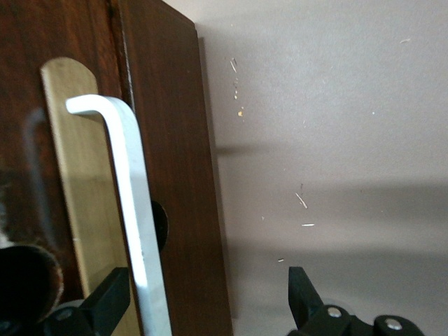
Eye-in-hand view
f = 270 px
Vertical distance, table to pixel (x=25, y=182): 18.0 centimetres
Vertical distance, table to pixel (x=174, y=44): 5.1 centimetres
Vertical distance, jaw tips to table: 11.3 centimetres
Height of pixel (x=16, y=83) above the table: 17.5 centimetres
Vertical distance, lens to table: 24.8 centimetres
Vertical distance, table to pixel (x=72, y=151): 15.9 centimetres
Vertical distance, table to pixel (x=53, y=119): 16.4 centimetres
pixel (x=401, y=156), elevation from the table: 0.0 centimetres
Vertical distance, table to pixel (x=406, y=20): 0.0 centimetres
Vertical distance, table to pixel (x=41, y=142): 17.0 centimetres
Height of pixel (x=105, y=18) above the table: 11.8 centimetres
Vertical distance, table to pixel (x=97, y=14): 12.5 centimetres
